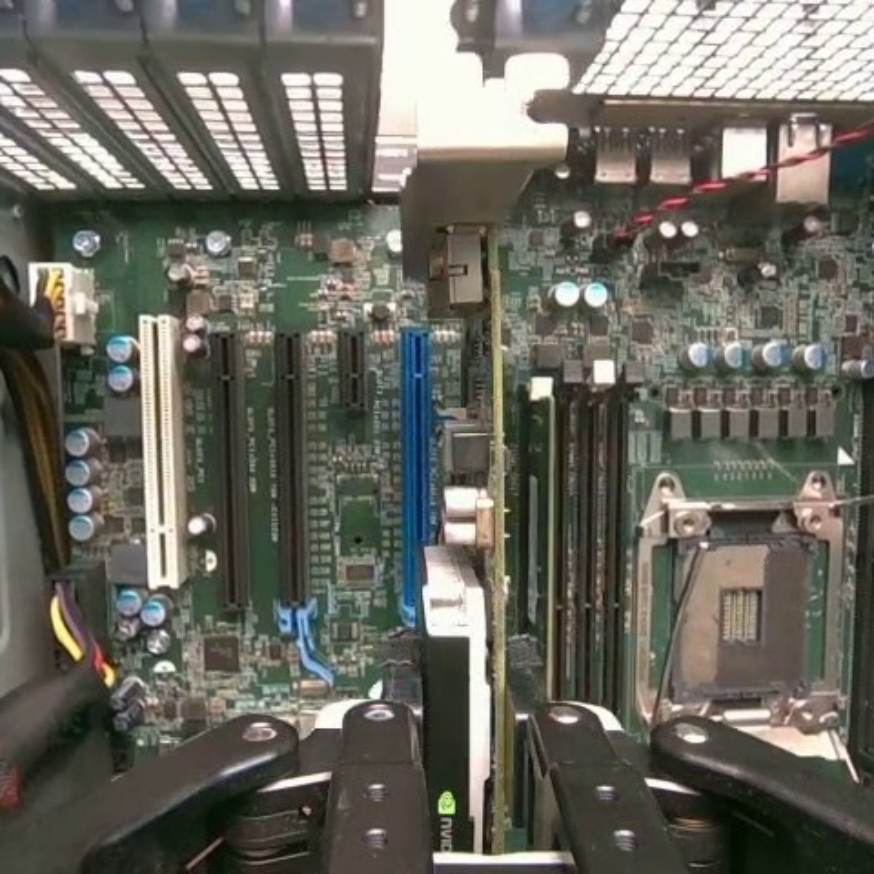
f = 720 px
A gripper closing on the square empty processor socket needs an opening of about 1.8 in.
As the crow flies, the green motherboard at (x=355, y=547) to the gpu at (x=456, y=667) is 4.8 in.
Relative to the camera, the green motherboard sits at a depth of 9.6 in.
